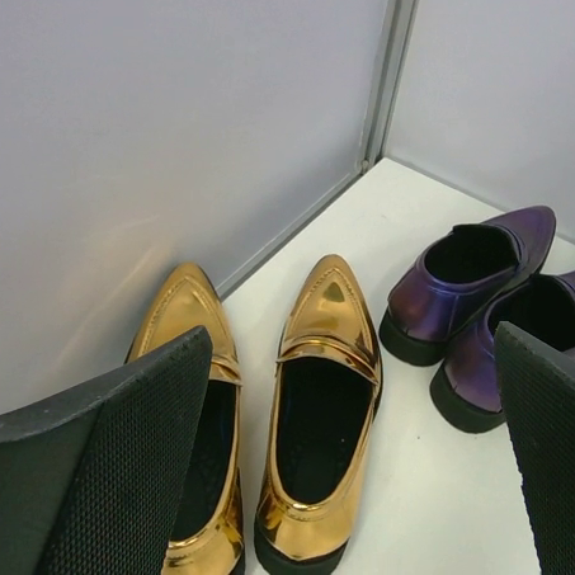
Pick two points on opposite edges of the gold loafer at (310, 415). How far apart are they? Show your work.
Physical size ~ 7.2 cm
Edges: (272, 410), (372, 424)
Size in the image = sqrt((372 - 272)**2 + (424 - 410)**2) = 101 px
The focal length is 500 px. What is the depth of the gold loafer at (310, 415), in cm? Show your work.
Depth = focal length * physical size / size in the image = 500 * 7.2 / 101 = 35.6 cm
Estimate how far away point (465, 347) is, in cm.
41.8
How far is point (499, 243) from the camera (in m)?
0.50
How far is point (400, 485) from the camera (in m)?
0.41
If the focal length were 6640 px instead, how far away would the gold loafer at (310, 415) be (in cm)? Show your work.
Depth = focal length * physical size / size in the image = 6640 * 7.2 / 101 = 473.3 cm
